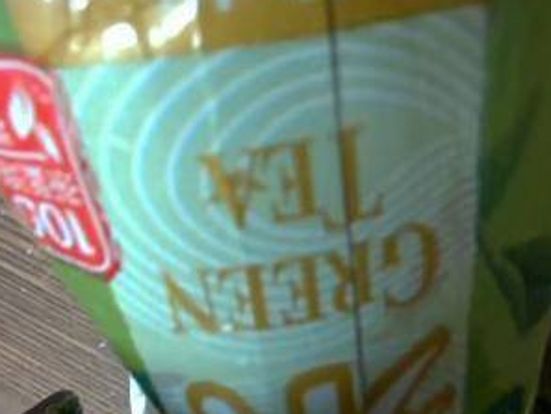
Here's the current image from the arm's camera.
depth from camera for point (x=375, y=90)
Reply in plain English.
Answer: That's 0.046 m.
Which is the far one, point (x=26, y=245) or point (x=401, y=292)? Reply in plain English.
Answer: Point (x=26, y=245) lies farther out.
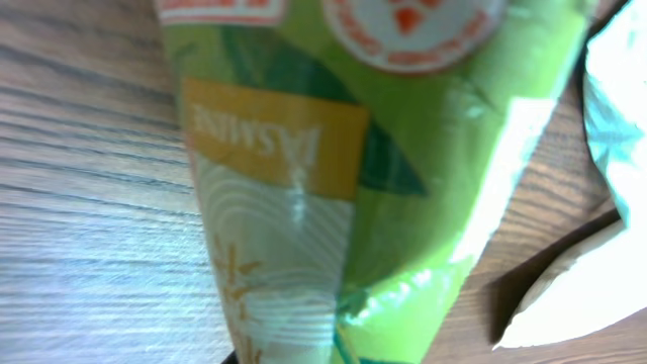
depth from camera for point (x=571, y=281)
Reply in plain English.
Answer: That's 0.219 m.
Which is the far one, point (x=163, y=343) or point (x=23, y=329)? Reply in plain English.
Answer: Point (x=163, y=343) lies farther out.
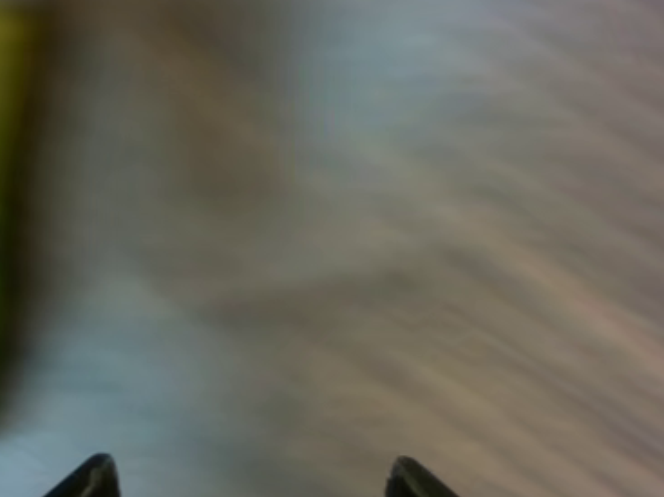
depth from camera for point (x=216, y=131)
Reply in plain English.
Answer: That's 0.114 m.
